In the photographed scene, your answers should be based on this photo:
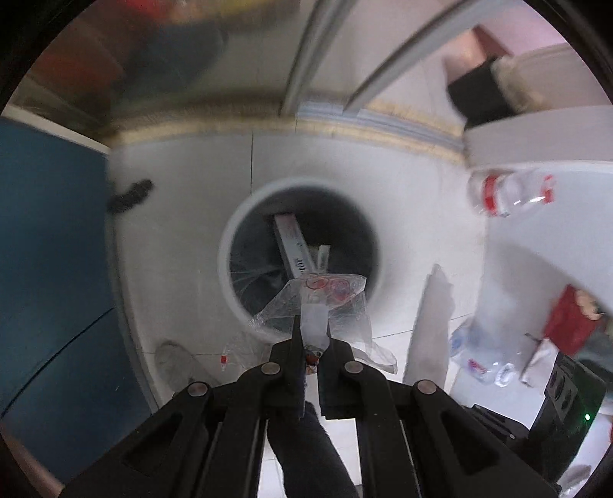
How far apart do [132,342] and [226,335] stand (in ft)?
0.99

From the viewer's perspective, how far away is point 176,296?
1.722 feet

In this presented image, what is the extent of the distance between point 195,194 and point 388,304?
61.8 cm

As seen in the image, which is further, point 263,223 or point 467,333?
point 467,333

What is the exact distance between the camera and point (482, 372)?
59.0cm

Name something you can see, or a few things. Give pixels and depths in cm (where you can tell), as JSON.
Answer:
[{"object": "red label", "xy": [490, 194], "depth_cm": 59.0}, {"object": "round white trash bin", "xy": [230, 245], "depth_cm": 28.1}, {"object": "red packet", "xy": [571, 326]}, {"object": "long white carton", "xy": [291, 245], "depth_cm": 43.4}, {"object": "white tiled floor", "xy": [184, 184], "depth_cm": 48.6}, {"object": "blue panel", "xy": [50, 249]}]

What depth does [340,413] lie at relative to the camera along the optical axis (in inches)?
2.52

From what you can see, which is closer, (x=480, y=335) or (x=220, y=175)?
(x=220, y=175)

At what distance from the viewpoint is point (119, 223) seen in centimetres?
45.7

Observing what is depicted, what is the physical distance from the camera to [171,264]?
50.9 cm

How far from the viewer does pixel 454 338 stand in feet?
2.60

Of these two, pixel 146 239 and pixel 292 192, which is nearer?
pixel 292 192

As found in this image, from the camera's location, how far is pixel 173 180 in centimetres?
47.8

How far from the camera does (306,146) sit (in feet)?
1.77

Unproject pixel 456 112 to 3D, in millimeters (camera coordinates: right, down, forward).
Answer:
(560, -559, 630)

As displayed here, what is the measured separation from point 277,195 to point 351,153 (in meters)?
0.37

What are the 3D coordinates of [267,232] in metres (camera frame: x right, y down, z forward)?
(-0.081, -0.051, 0.455)

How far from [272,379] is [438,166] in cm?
79.9
